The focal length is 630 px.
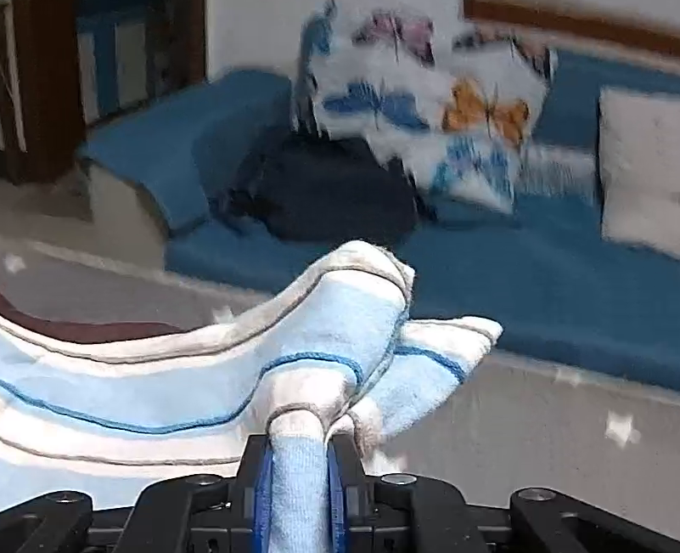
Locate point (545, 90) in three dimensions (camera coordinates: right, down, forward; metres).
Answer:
(0.510, -0.460, 1.472)

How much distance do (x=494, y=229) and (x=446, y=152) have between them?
24.6 cm

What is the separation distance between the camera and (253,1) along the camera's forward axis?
1.81 m

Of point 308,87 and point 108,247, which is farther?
point 308,87

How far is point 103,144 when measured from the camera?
1.20 meters

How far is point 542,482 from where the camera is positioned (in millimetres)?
309

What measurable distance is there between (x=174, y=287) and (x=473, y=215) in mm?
1032

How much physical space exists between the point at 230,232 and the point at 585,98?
0.95 m

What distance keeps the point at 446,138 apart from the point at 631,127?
0.46 meters

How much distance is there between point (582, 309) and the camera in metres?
1.09

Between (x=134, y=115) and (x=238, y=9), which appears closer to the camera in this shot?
(x=134, y=115)

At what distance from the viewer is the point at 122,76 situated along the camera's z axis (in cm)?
299.0

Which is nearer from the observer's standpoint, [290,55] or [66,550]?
[66,550]

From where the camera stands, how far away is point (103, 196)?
121.8 cm

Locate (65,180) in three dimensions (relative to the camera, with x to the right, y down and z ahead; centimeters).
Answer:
(-108.3, -38.9, 234.6)

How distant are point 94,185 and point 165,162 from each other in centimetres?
17.9

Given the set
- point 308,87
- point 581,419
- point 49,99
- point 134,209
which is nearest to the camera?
point 581,419

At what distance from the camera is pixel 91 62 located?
2704 millimetres

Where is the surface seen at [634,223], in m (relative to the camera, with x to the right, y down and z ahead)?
(0.683, -0.125, 1.362)

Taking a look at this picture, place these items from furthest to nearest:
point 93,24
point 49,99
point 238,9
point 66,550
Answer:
point 93,24 > point 49,99 > point 238,9 > point 66,550

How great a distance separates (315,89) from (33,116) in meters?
1.30

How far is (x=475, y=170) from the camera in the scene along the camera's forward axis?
1464 mm

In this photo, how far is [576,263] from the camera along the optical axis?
1235 mm
